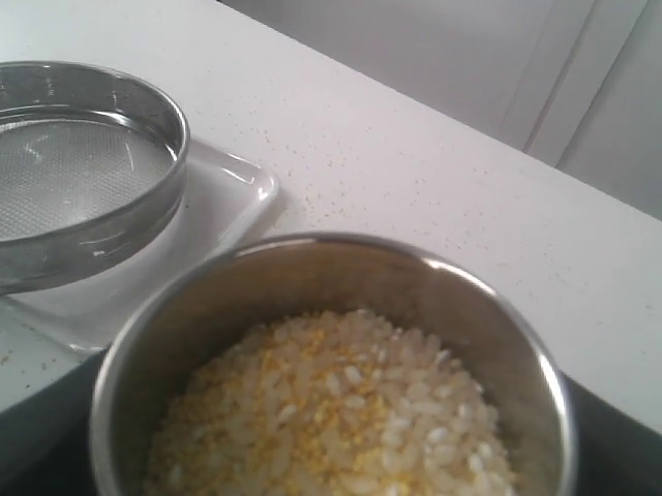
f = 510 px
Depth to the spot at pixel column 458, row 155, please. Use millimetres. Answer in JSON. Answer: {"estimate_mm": 477}
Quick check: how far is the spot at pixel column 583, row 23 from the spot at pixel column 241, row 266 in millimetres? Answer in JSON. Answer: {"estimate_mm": 881}
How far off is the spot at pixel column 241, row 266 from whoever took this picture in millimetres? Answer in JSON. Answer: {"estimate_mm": 95}
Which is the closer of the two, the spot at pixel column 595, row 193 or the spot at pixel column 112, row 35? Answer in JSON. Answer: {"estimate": "spot at pixel column 595, row 193"}
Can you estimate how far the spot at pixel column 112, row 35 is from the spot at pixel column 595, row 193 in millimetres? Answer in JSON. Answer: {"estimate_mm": 518}
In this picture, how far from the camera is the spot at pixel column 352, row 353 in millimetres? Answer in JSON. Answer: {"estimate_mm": 99}
